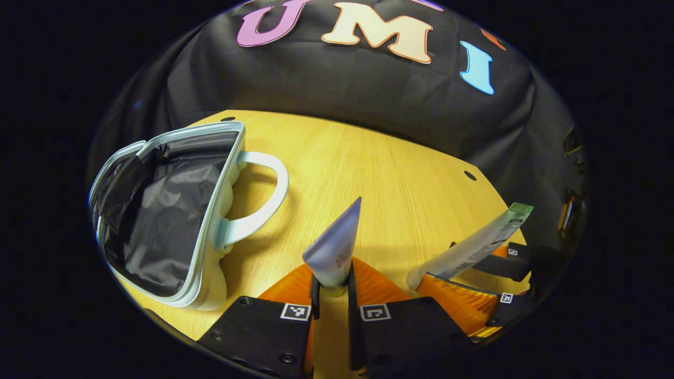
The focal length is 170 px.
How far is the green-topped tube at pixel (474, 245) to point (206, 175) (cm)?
About 34.4 cm, straight-line.
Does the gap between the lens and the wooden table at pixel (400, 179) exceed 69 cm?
No.
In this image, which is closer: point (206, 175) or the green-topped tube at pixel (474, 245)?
The green-topped tube at pixel (474, 245), it seems.
